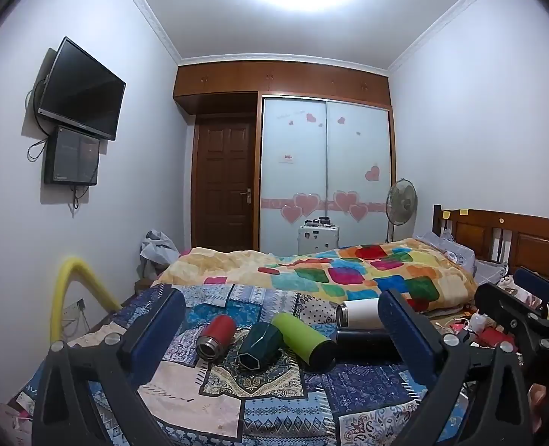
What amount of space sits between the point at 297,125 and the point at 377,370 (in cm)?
239.0

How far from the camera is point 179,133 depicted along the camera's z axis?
260.2 cm

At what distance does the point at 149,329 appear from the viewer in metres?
0.075

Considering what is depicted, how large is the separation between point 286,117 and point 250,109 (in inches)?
26.75

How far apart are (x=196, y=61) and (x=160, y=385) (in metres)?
2.975

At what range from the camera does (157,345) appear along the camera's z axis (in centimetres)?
7.7

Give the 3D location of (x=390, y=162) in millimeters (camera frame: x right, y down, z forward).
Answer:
(1315, -693, 2352)

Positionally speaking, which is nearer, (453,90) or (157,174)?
(453,90)

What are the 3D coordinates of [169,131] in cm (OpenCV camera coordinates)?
(-119.5, -103.3, 230.0)

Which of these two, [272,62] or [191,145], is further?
[191,145]

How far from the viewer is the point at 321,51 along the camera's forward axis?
6.644 ft

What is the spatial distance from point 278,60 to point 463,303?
9.185 ft

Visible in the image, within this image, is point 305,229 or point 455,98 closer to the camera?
point 455,98

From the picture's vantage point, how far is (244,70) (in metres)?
2.207

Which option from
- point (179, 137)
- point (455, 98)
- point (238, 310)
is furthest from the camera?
point (179, 137)

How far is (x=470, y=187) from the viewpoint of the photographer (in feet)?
3.881

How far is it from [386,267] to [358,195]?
145.1 cm

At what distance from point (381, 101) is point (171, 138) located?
8.237 ft

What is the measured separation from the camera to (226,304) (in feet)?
2.360

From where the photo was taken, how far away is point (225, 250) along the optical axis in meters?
3.028

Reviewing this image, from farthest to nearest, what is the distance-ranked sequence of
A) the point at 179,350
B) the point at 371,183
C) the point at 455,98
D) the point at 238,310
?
the point at 371,183, the point at 455,98, the point at 238,310, the point at 179,350

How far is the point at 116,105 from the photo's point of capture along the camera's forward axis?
1.153 meters

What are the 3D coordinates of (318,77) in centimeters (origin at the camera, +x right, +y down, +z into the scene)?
(48.5, -165.7, 222.9)
